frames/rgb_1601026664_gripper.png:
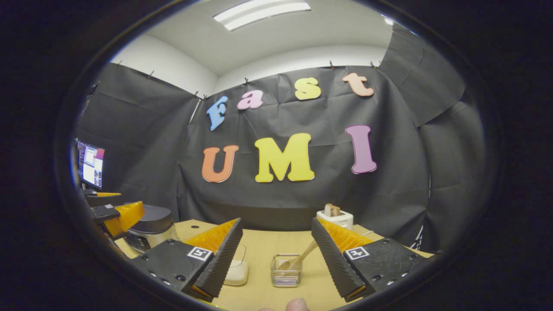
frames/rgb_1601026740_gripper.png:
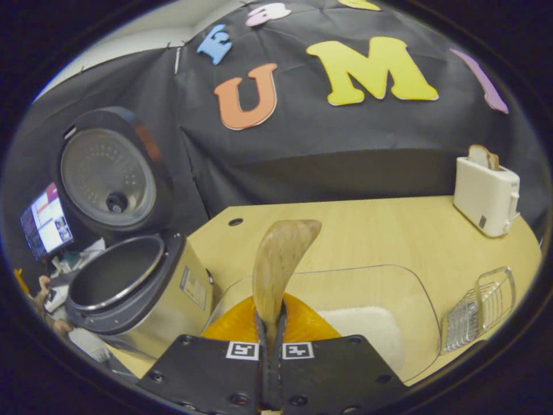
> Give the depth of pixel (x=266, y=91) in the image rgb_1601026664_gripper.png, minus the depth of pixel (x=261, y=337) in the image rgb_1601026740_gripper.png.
95.4cm
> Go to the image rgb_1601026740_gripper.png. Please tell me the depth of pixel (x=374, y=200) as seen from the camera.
55.7cm
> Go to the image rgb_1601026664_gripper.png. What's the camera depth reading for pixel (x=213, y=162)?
100.0cm
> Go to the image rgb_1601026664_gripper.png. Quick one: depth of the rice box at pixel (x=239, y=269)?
31.1cm
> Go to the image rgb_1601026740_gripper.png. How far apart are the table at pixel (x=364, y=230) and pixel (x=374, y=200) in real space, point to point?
20.1cm
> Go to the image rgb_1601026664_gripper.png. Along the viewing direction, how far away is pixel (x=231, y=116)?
108.0cm
